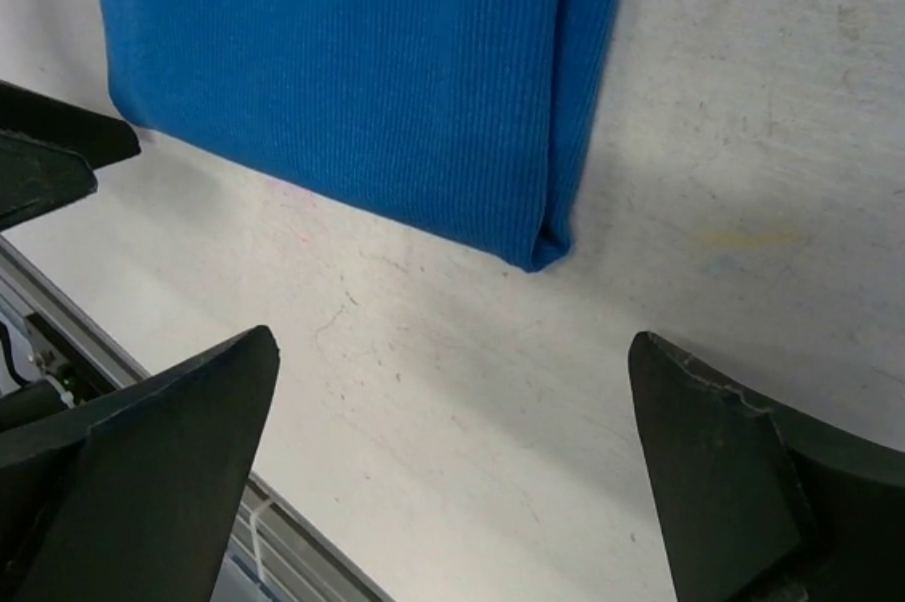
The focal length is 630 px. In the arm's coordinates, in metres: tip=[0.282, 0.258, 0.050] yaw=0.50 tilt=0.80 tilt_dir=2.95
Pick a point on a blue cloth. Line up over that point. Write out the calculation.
Blue cloth: pixel (386, 47)
Spot straight below the gripper: (536, 296)
Offset right in the image ≈ -0.032 m
Offset up in the image ≈ 0.065 m
Image right, in the arm's axes = (cos(yaw), sin(yaw)) = (cos(0.50), sin(0.50)) = (0.878, 0.479)
Image up, in the arm's axes = (-sin(yaw), cos(yaw)) = (-0.479, 0.878)
Move = offset right · image right + offset up · image up = -0.032 · (0.878, 0.479) + 0.065 · (-0.479, 0.878) = (-0.059, 0.042) m
New position = tip + move = (0.282, 0.258) + (-0.059, 0.042) = (0.223, 0.300) m
Length of the move = √((-0.059)² + 0.042²) = 0.072 m
Lined up before the move (within 0.02 m)? 0.072 ≥ 0.02, so no
